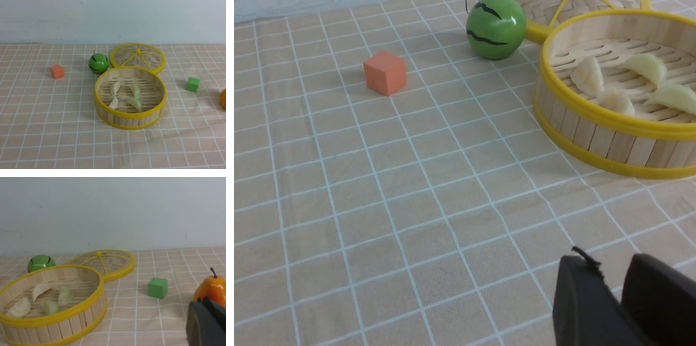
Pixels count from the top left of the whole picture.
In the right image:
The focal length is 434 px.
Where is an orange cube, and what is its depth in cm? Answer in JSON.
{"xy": [386, 72], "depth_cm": 50.0}
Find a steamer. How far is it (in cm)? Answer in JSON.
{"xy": [617, 143], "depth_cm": 40.7}
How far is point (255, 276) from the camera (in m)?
0.359
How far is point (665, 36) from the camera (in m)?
0.508
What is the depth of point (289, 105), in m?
0.515
